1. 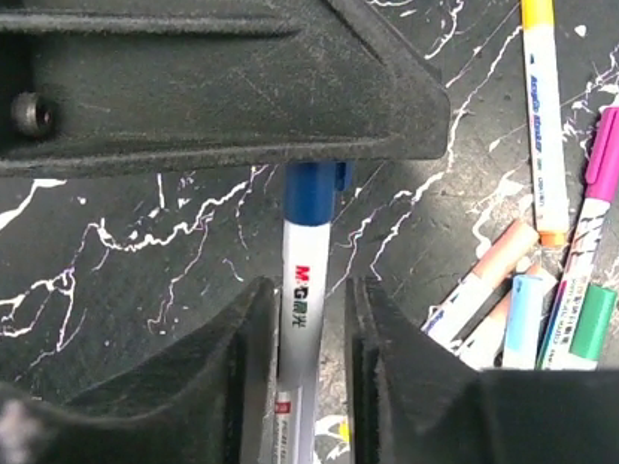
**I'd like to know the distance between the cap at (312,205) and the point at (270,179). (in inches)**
approx. 6 inches

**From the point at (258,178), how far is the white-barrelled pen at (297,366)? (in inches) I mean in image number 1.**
approx. 6 inches

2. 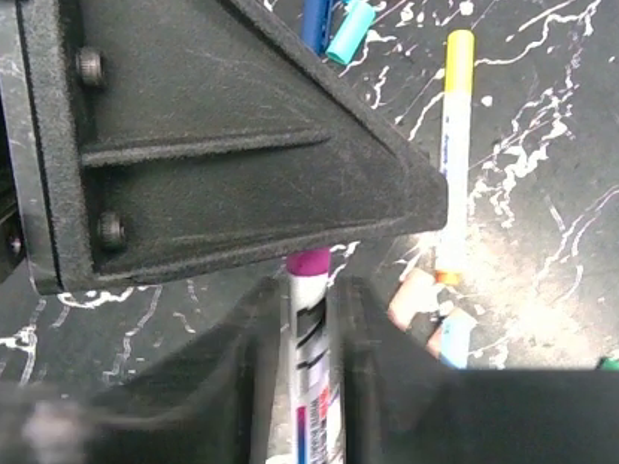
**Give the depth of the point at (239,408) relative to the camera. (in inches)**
approx. 3 inches

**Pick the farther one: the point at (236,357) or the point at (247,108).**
the point at (247,108)

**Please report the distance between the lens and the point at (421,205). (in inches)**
approx. 5 inches

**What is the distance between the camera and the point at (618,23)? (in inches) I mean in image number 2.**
approx. 11 inches

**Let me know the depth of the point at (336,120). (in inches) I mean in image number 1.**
approx. 4 inches

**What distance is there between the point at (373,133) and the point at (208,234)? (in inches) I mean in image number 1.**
approx. 7 inches

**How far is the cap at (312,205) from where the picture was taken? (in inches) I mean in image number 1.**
approx. 5 inches

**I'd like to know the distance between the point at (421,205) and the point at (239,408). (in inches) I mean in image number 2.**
approx. 3 inches

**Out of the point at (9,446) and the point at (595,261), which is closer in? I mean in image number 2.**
the point at (9,446)

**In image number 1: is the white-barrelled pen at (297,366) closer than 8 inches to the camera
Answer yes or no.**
yes

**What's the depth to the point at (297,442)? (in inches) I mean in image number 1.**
approx. 6 inches

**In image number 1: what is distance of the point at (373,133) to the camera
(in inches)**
approx. 4 inches

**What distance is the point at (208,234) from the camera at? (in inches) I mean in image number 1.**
approx. 11 inches

